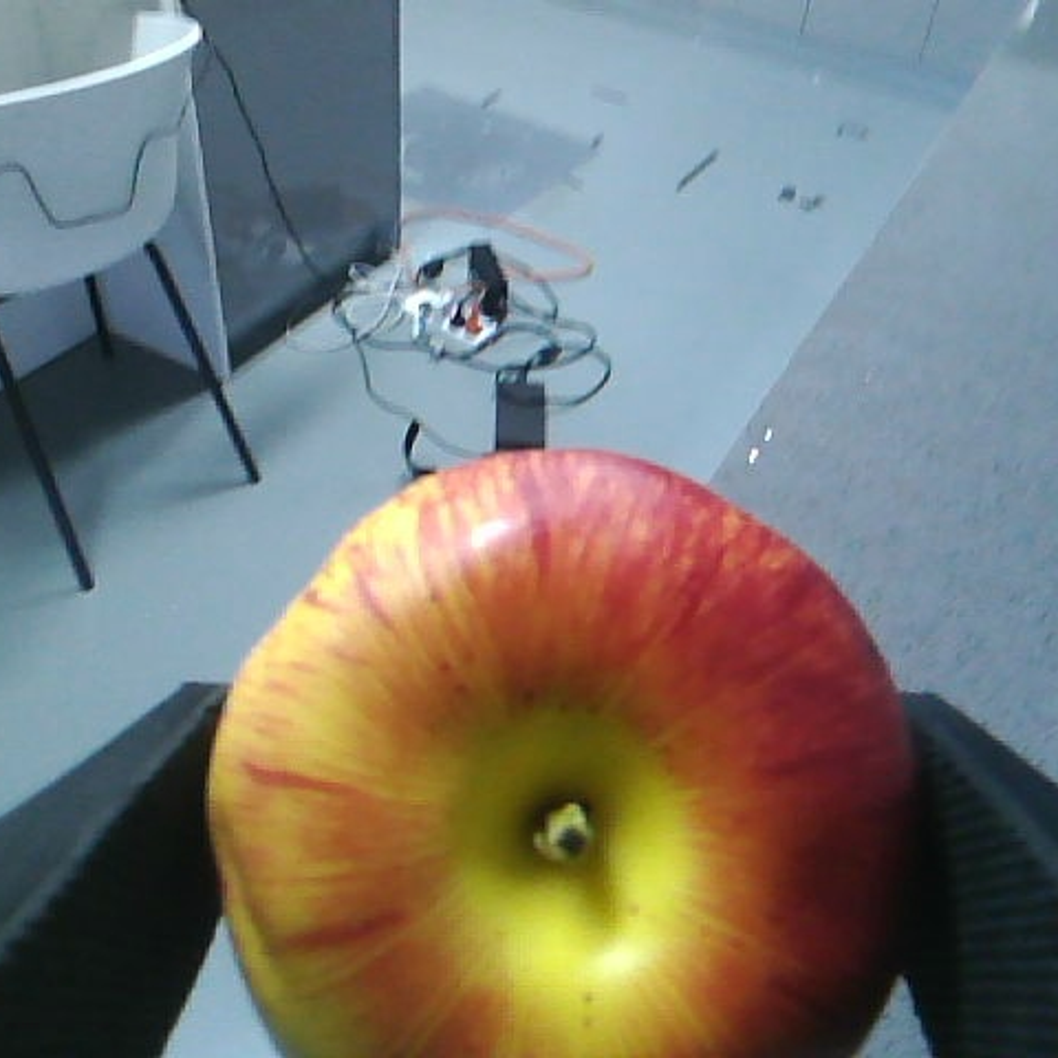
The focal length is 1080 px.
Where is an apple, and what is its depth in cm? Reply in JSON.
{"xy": [560, 761], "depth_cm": 10.1}
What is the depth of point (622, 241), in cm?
275.5
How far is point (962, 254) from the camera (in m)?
1.079
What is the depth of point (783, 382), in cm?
87.6
